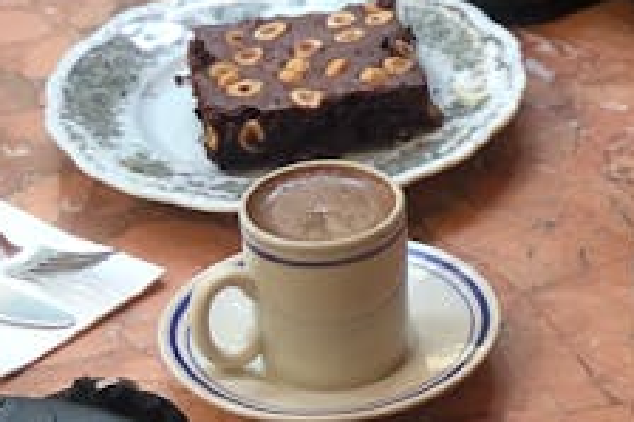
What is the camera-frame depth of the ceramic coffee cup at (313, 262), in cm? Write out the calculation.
Edge pixels: (301, 163), (303, 390)
Actual span parallel to the image plane ≈ 11.3 cm
Span in the image = √((303 - 301)² + (390 - 163)²) = 227 px
Focal length ≈ 2170 px
Distance = focal length × actual span / span in the image = 2170 × 11.3 / 227 = 108.0 cm
